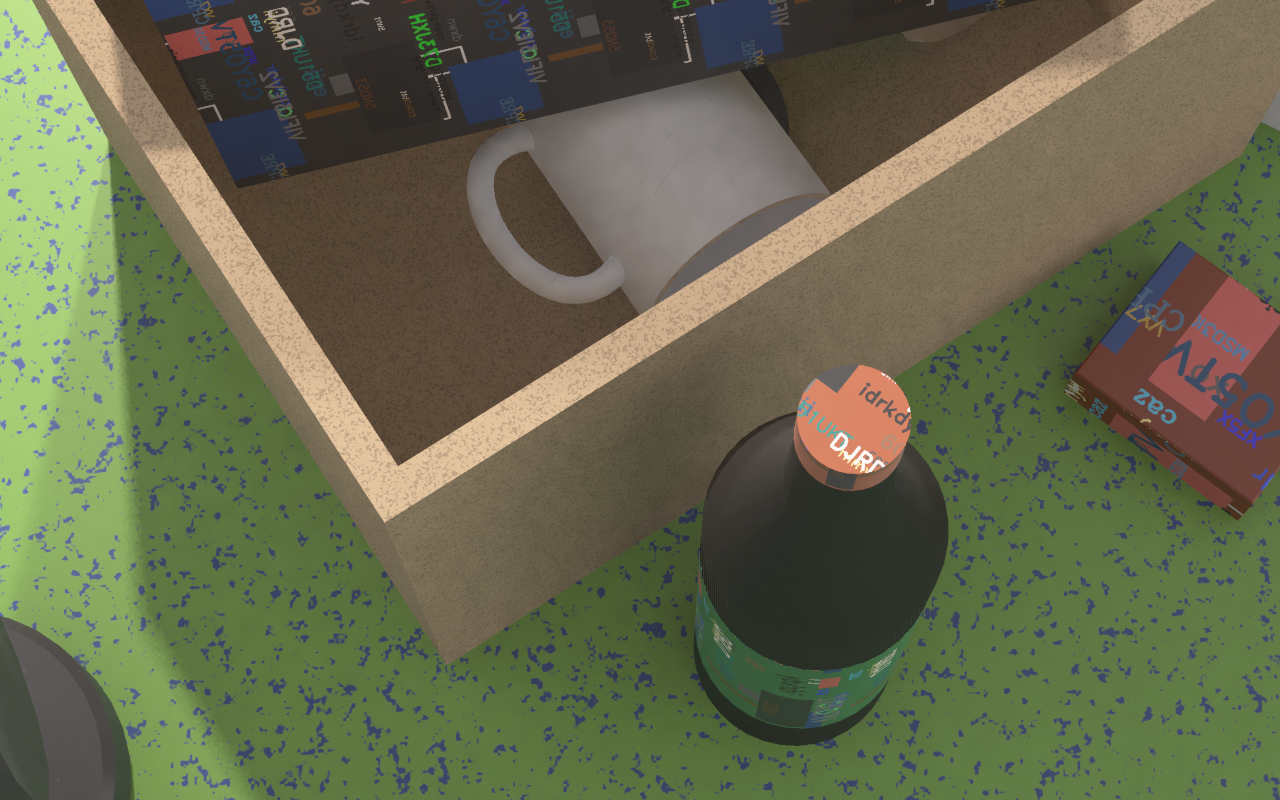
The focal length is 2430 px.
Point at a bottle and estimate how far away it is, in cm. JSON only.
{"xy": [816, 560], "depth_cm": 70.4}
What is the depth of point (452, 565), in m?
0.80
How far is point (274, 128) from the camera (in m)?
0.84
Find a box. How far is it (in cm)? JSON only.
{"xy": [1193, 379], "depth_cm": 92.8}
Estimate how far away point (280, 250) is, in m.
0.97
